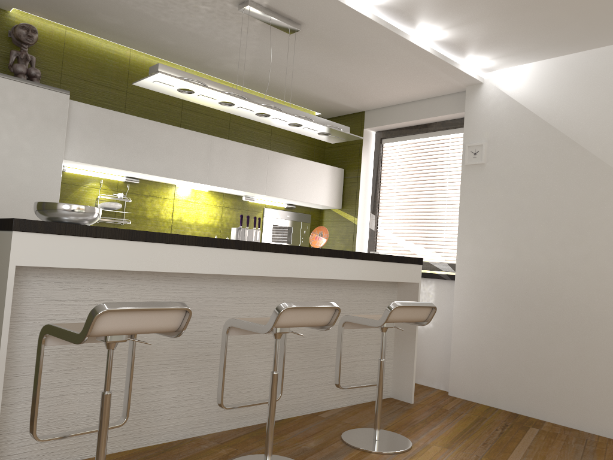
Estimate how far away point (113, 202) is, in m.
4.233
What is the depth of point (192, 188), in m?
4.836
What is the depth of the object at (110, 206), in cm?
422.7
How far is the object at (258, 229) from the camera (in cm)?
517.7
